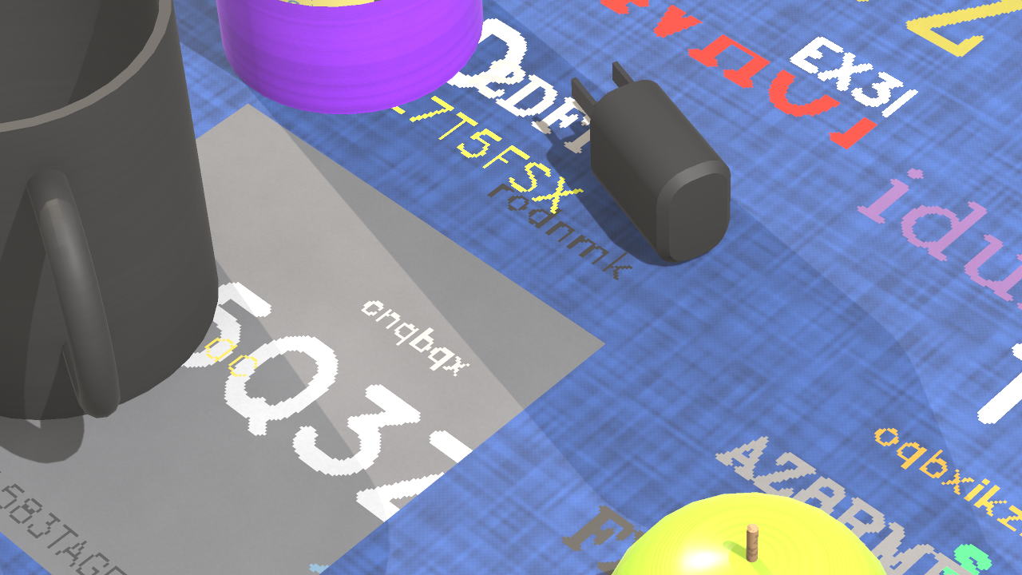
> Depth reading at the mug @ column 98, row 204?
1) 0.72m 2) 1.30m 3) 2.33m 4) 4.20m
1
> distance camera the charger @ column 657, row 167
1) 0.18m 2) 0.30m 3) 0.77m 4) 0.48m
3
> Now determine: the spot at column 489, row 107 or the spot at column 860, row 573, which is farther from the camera?
1) the spot at column 489, row 107 2) the spot at column 860, row 573
1
